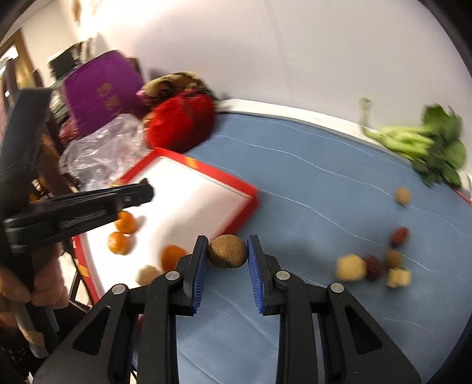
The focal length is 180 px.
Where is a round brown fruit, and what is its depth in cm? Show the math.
Location: (227, 251)
Opposite edges: (226, 234), (228, 268)
Apparent span = sqrt((228 - 226)^2 + (268 - 234)^2) = 34 px
Real span ≈ 2.2 cm
Distance = focal length * real span / apparent span = 180 * 2.2 / 34 = 11.6 cm
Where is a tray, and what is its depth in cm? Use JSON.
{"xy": [224, 177], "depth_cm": 25.3}
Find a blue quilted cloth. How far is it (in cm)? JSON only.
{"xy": [310, 183], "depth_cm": 22.3}
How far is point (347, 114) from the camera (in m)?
0.267
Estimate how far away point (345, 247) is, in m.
0.159
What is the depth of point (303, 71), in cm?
27.1
